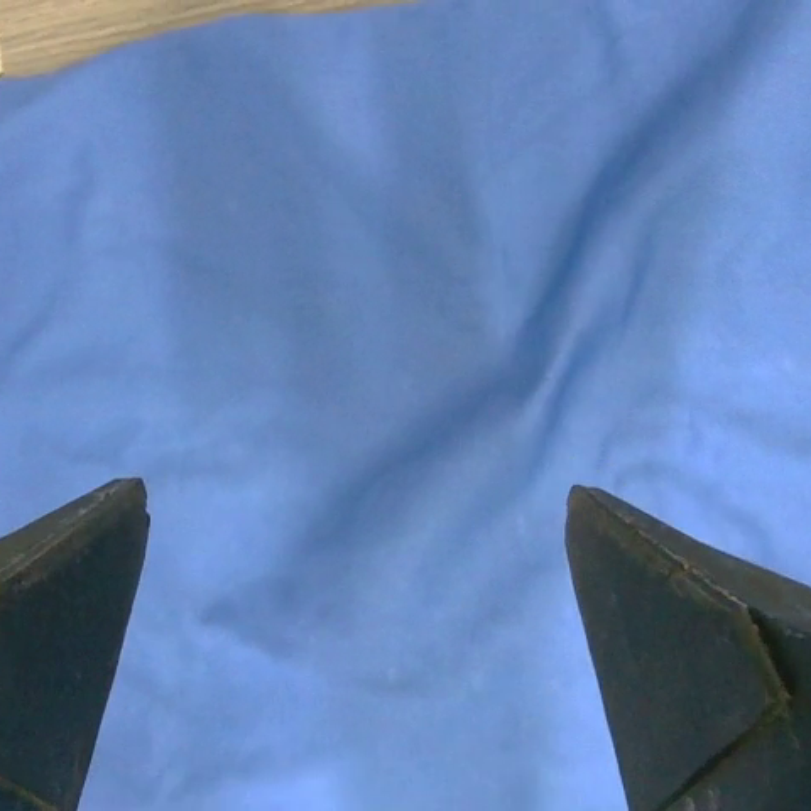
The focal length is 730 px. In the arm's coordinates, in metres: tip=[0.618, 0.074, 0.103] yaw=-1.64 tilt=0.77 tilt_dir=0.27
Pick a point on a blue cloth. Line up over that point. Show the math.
Blue cloth: pixel (389, 269)
Going straight down, the gripper lands at: (431, 433)
Gap right in the picture ≈ -0.013 m
Gap up in the picture ≈ 0.048 m
Picture right, in the arm's axes = (cos(yaw), sin(yaw)) = (cos(-1.64), sin(-1.64)) = (-0.069, -0.998)
Picture up, in the arm's axes = (-sin(yaw), cos(yaw)) = (0.998, -0.069)
Move = gap right · picture right + gap up · picture up = -0.013 · (-0.069, -0.998) + 0.048 · (0.998, -0.069) = (0.049, 0.010) m
Target = tip + move = (0.618, 0.074) + (0.049, 0.010) = (0.667, 0.084) m
Length of the move = √(0.049² + 0.010²) = 0.050 m
Lined up to begin with (within 0.02 m)? 0.050 ≥ 0.02, so no
